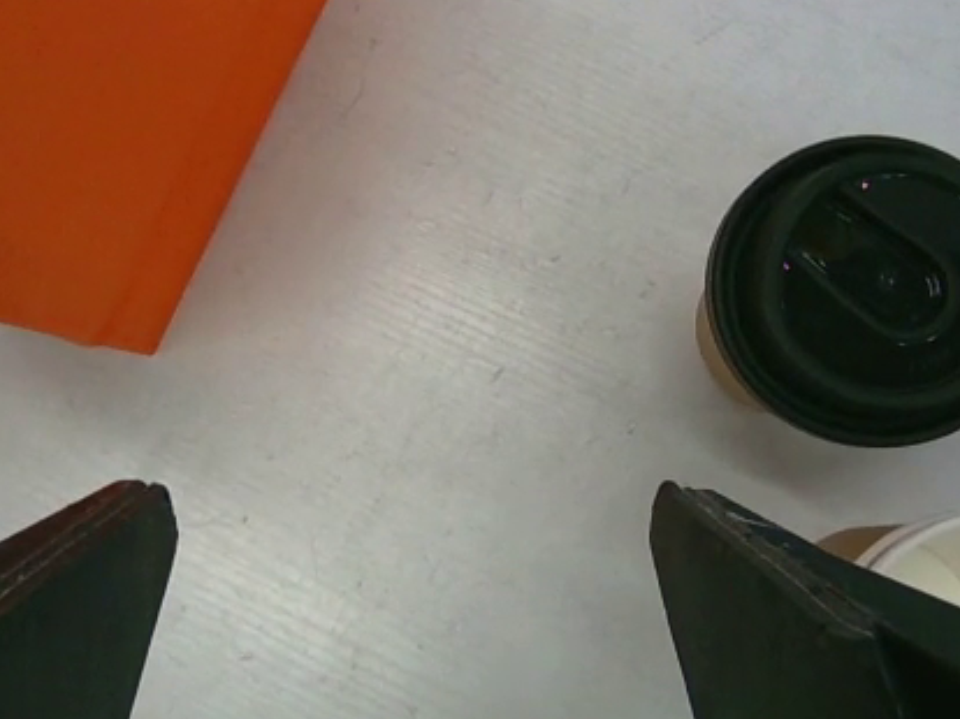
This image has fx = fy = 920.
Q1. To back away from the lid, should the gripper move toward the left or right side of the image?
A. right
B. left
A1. B.

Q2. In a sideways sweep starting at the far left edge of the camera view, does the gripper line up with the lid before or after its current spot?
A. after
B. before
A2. A.

